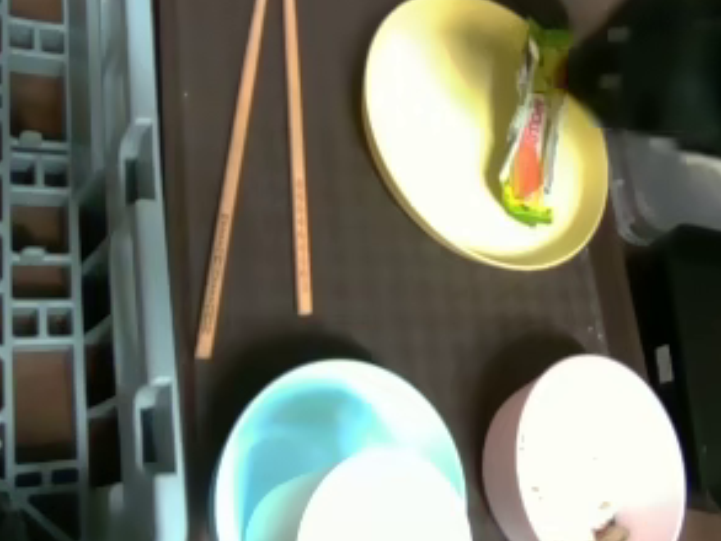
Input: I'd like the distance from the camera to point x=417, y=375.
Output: I'd estimate 0.433 m.
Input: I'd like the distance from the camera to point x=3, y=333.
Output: I'd estimate 0.329 m.
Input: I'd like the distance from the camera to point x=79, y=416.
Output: I'd estimate 0.334 m.
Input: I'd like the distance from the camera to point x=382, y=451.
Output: I'd estimate 0.310 m.
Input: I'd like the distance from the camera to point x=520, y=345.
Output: I'd estimate 0.474 m.
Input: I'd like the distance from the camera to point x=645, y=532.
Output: I'd estimate 0.443 m.
